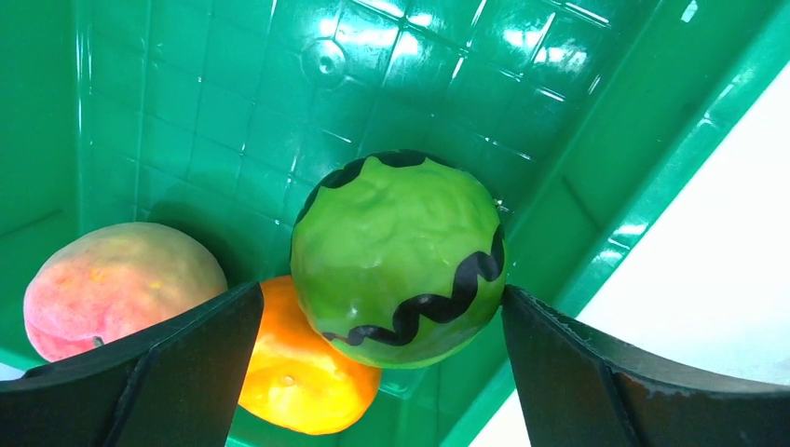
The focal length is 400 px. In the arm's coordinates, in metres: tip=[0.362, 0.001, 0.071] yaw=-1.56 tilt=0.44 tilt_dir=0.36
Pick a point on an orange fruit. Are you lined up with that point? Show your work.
Orange fruit: pixel (299, 382)
Going straight down, the gripper lands at: (379, 292)
Gap right in the picture ≈ -0.037 m
Gap up in the picture ≈ -0.052 m
Picture right, in the arm's axes = (cos(yaw), sin(yaw)) = (cos(-1.56), sin(-1.56)) = (0.011, -1.000)
Picture up, in the arm's axes = (-sin(yaw), cos(yaw)) = (1.000, 0.011)
Move = gap right × picture right + gap up × picture up = -0.037 × (0.011, -1.000) + (-0.052) × (1.000, 0.011) = (-0.052, 0.036) m
Goal = tip + move = (0.362, 0.001) + (-0.052, 0.036) = (0.310, 0.037) m
Length of the move = √((-0.052)² + 0.036²) = 0.063 m
Lined up (within 0.02 m)? 0.063 ≥ 0.02, so no
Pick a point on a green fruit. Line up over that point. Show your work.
Green fruit: pixel (401, 252)
Going straight down, the gripper lands at: (379, 292)
Gap right in the picture ≈ 0.011 m
Gap up in the picture ≈ 0.030 m
Picture right, in the arm's axes = (cos(yaw), sin(yaw)) = (cos(-1.56), sin(-1.56)) = (0.011, -1.000)
Picture up, in the arm's axes = (-sin(yaw), cos(yaw)) = (1.000, 0.011)
Move = gap right × picture right + gap up × picture up = 0.011 × (0.011, -1.000) + 0.030 × (1.000, 0.011) = (0.030, -0.011) m
Goal = tip + move = (0.362, 0.001) + (0.030, -0.011) = (0.392, -0.010) m
Length of the move = √(0.030² + (-0.011)²) = 0.032 m
Lined up to begin with (within 0.02 m)? 0.032 ≥ 0.02, so no
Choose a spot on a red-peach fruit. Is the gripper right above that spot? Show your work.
Red-peach fruit: pixel (115, 284)
Going straight down, the gripper lands at: (379, 292)
Gap right in the picture ≈ -0.106 m
Gap up in the picture ≈ -0.005 m
Picture right, in the arm's axes = (cos(yaw), sin(yaw)) = (cos(-1.56), sin(-1.56)) = (0.011, -1.000)
Picture up, in the arm's axes = (-sin(yaw), cos(yaw)) = (1.000, 0.011)
Move = gap right × picture right + gap up × picture up = -0.106 × (0.011, -1.000) + (-0.005) × (1.000, 0.011) = (-0.006, 0.106) m
Goal = tip + move = (0.362, 0.001) + (-0.006, 0.106) = (0.356, 0.107) m
Length of the move = √((-0.006)² + 0.106²) = 0.106 m
Lined up (within 0.02 m)? 0.106 ≥ 0.02, so no
